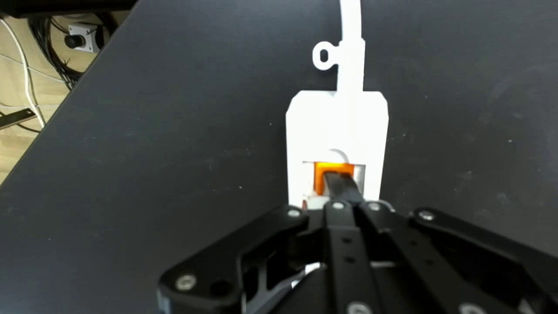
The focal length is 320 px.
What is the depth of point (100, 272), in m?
0.317
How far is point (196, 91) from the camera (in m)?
0.208
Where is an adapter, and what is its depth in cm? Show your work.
Location: (336, 124)
Edge pixels: (290, 103), (386, 100)
Size in the image = √((386 − 290)² + (103 − 100)²) = 96 px
Actual size ≈ 4.9 cm
Depth = focal length × actual size / size in the image = 320 × 4.9 / 96 = 16.3 cm
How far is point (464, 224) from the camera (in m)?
0.116
